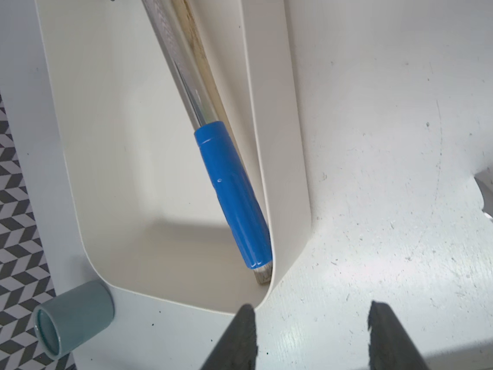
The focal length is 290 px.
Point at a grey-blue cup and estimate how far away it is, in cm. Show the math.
Pixel: (76, 315)
Opposite edges: (61, 294), (86, 340)
Size in pixels = sqrt((86 - 61)^2 + (340 - 294)^2) = 52 px
Real size: about 7.1 cm
Distance from the camera = focal length * real size / size in pixels = 290 * 7.1 / 52 = 39.6 cm
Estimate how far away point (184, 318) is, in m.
0.361
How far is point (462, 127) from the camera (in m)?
0.200
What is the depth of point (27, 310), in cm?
54.5
